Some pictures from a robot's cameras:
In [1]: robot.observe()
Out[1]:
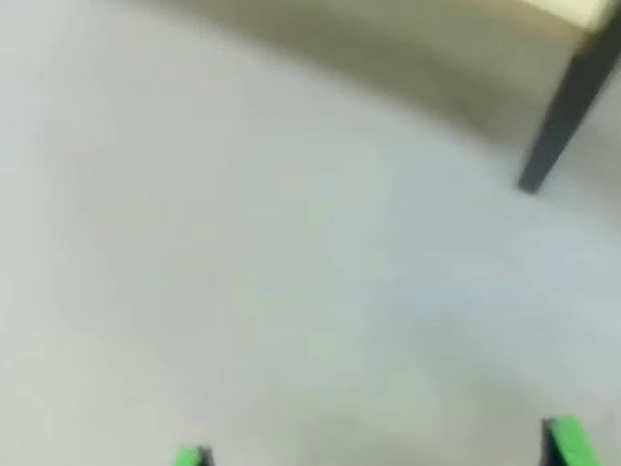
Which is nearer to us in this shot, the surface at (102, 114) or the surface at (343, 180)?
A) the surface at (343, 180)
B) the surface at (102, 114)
A
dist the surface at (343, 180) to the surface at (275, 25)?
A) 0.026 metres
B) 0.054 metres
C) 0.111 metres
C
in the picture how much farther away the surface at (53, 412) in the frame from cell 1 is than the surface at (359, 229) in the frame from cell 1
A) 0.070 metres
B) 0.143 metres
A
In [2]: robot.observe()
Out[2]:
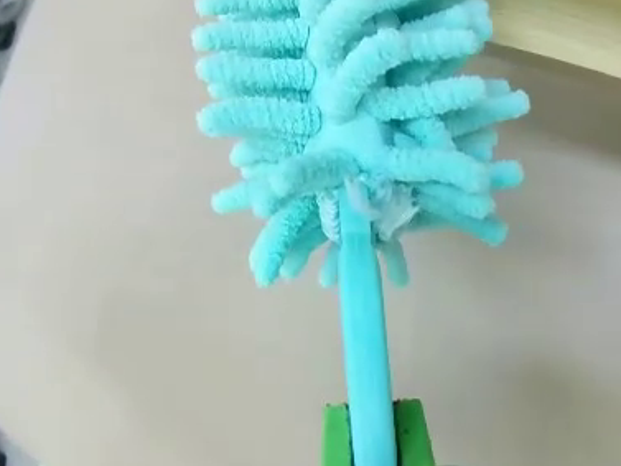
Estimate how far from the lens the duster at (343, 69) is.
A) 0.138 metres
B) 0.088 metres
A
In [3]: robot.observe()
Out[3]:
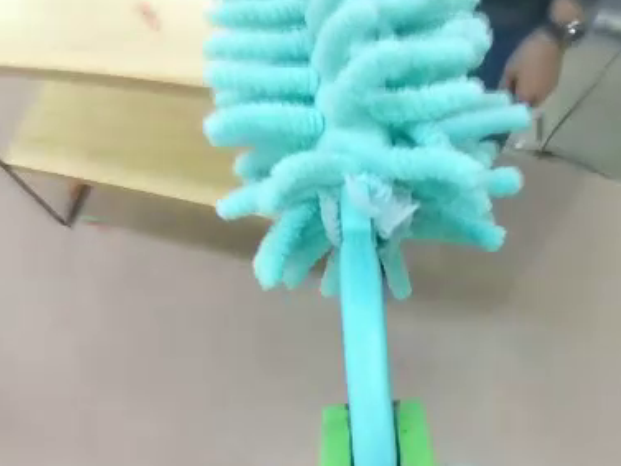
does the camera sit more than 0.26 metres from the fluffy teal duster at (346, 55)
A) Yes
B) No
B
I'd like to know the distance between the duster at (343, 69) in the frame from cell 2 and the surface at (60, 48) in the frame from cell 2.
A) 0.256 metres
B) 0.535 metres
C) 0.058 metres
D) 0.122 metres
B
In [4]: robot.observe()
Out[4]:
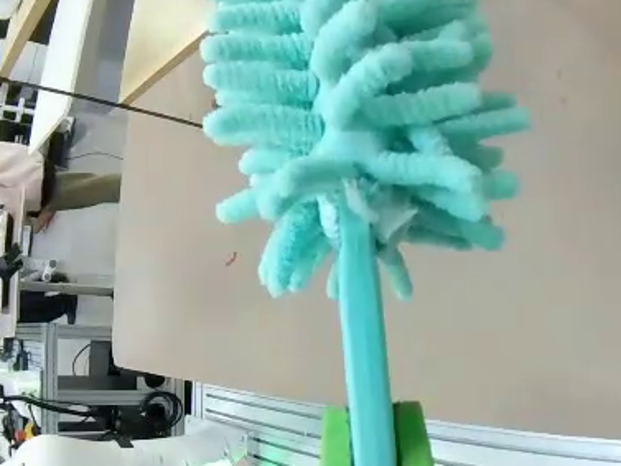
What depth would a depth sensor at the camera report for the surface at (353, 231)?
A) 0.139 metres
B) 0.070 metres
A
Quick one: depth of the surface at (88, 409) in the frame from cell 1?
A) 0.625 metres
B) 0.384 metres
B
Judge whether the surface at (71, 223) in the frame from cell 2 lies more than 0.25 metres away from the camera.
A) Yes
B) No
A
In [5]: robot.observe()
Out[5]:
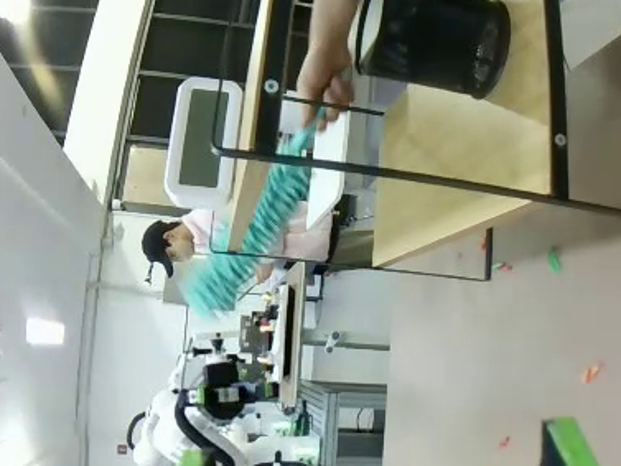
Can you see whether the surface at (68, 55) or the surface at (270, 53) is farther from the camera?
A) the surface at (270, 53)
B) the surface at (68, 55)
B
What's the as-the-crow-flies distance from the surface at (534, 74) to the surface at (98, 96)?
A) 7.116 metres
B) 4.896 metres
B
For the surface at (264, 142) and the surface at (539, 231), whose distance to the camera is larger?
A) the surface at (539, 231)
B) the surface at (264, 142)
A
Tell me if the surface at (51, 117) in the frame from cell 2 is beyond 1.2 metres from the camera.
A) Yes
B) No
B
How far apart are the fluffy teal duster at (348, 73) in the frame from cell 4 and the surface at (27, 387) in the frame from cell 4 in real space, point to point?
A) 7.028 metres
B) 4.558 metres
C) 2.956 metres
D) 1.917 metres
C
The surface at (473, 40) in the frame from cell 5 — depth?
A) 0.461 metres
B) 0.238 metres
A
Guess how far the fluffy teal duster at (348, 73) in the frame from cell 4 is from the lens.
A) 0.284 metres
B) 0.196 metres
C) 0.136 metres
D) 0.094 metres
C
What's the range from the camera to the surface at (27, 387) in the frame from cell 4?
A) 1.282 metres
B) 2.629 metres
B
